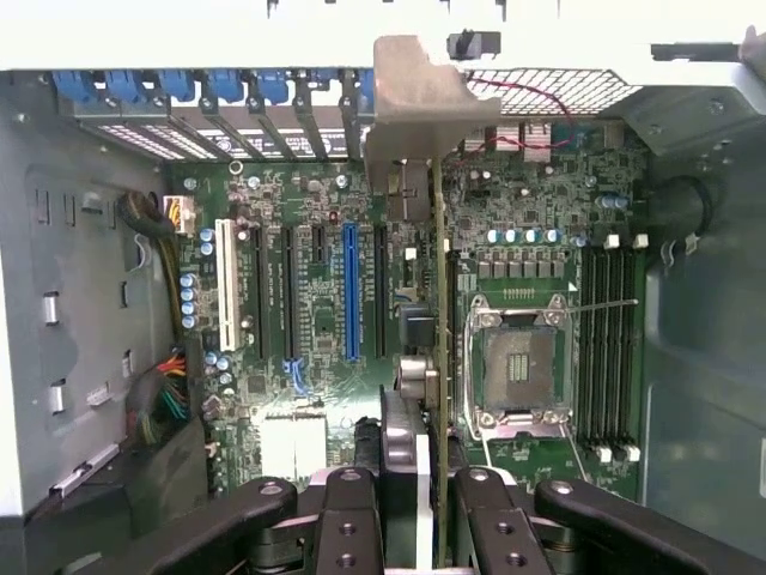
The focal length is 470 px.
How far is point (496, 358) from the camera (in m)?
0.327
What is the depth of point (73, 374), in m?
0.212
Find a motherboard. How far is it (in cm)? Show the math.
Position in the image: (309, 288)
Opposite edges: (182, 306), (642, 312)
Size in the image = sqrt((642 - 182)**2 + (312 - 306)**2) = 460 px
Actual size ~ 31.5 cm
Depth = focal length * actual size / size in the image = 470 * 31.5 / 460 = 32.2 cm
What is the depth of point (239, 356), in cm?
32.0
